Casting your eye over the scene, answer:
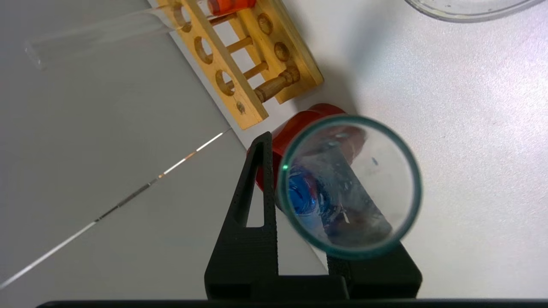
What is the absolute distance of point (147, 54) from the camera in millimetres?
390

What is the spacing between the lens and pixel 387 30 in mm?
200

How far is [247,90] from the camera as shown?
0.214 m

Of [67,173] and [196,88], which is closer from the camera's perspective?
[67,173]

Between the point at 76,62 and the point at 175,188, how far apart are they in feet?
0.662

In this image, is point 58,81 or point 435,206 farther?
point 58,81

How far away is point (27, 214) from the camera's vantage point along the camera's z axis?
0.302 m

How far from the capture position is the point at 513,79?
0.167 m

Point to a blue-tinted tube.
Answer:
(349,192)

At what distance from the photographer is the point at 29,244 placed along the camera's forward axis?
301mm

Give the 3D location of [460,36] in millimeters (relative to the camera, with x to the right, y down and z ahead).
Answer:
(119, -73, 172)

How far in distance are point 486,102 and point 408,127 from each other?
58 mm

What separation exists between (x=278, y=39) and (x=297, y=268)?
0.387 meters

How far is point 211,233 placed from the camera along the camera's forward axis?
16.13 inches

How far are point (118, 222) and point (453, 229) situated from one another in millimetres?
378

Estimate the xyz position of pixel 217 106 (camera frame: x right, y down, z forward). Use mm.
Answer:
(-85, -72, 438)

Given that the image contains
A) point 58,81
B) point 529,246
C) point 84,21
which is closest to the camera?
point 529,246

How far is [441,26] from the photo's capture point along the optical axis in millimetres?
176
